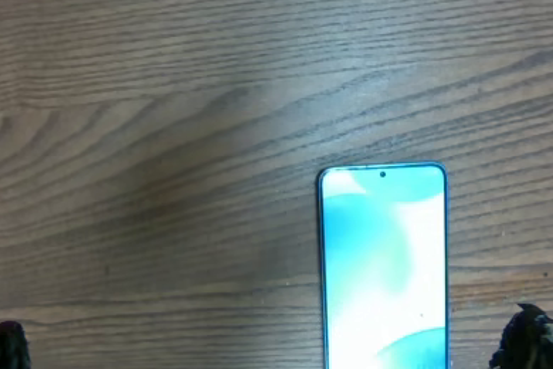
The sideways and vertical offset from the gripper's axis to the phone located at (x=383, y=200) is 7.7 centimeters to the right and 5.6 centimeters down.
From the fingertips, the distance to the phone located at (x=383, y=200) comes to 19.4 centimeters.
